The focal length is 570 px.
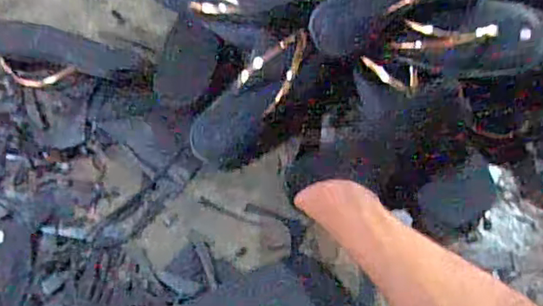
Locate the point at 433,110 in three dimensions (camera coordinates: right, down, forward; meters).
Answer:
(0.192, -0.049, 0.673)

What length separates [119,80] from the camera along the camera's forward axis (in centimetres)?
77.2

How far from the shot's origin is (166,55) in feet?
2.535

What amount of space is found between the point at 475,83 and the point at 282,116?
0.230 m

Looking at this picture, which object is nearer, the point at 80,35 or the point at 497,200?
the point at 497,200

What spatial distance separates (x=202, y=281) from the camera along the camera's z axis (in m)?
0.632

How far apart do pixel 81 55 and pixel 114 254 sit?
29.5 centimetres

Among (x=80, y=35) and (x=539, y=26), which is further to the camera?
(x=80, y=35)

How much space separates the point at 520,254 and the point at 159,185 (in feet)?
1.411

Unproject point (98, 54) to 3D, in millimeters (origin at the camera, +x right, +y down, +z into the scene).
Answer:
(-233, -133, 798)

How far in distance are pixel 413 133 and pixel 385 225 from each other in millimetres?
158

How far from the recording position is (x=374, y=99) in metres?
0.680

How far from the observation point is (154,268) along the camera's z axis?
645mm

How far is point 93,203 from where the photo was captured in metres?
0.697

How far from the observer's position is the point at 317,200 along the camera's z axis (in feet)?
2.056

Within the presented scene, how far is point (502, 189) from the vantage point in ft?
2.229

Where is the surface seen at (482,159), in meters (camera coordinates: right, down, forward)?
(0.256, 0.009, 0.681)

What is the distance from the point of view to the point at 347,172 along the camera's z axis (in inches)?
26.64

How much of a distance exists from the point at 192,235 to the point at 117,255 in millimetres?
86

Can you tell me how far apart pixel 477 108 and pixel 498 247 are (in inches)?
6.47
